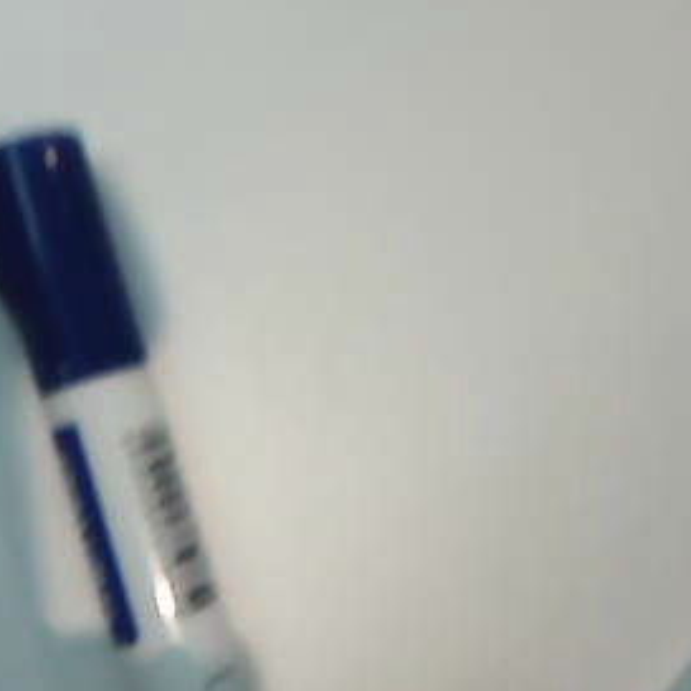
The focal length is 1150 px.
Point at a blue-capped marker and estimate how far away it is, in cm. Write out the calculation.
Pixel: (31, 203)
Opposite edges: (97, 577), (201, 544)
Size in pixels = sqrt((201 - 97)^2 + (577 - 544)^2) = 109 px
True size: about 1.4 cm
Depth = focal length * true size / size in pixels = 1150 * 1.4 / 109 = 14.8 cm
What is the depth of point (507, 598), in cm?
16.6
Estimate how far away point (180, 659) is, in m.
0.146
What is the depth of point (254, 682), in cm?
16.0
